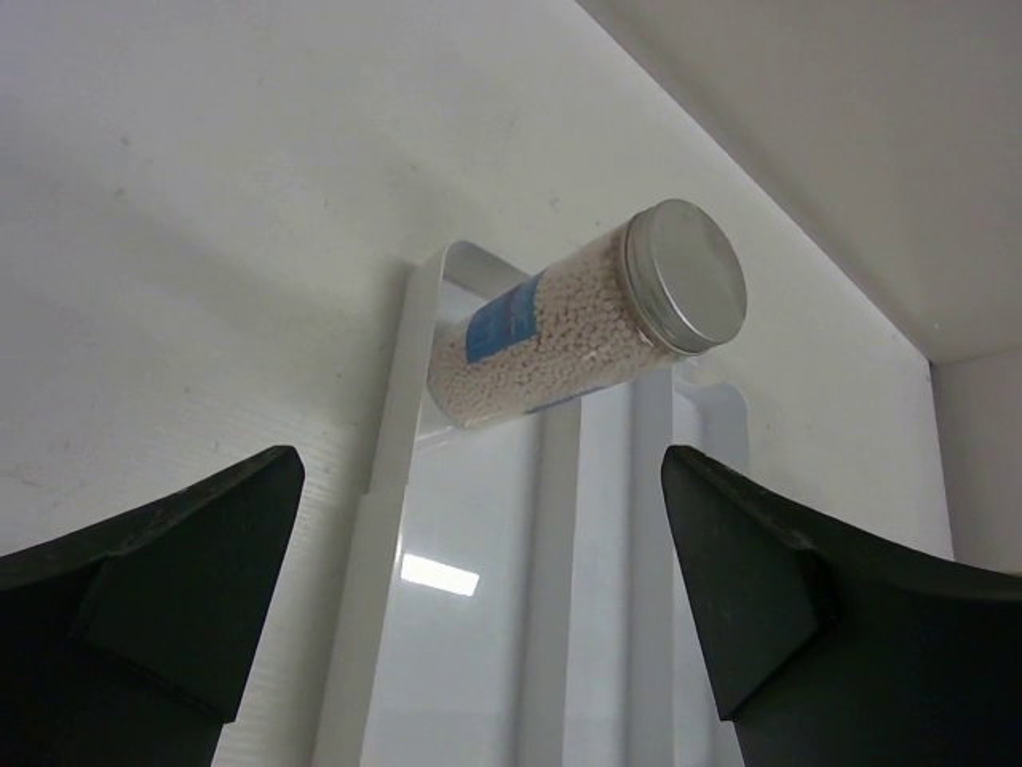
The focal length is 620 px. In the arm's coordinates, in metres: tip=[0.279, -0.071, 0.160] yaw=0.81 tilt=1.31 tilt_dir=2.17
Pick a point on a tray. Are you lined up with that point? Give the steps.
Tray: pixel (380, 512)
Spot straight below the gripper: (266, 530)
Error right in the picture ≈ 0.039 m
Error up in the picture ≈ 0.008 m
Picture right, in the arm's axes = (cos(yaw), sin(yaw)) = (cos(0.81), sin(0.81)) = (0.689, 0.724)
Picture up, in the arm's axes = (-sin(yaw), cos(yaw)) = (-0.724, 0.689)
Move = error right * picture right + error up * picture up = 0.039 * (0.689, 0.724) + 0.008 * (-0.724, 0.689) = (0.021, 0.034) m
Target = tip + move = (0.279, -0.071) + (0.021, 0.034) = (0.300, -0.037) m
Length of the move = sqrt(0.021^2 + 0.034^2) = 0.040 m
Lined up (within 0.02 m)? 0.040 >= 0.02, so no
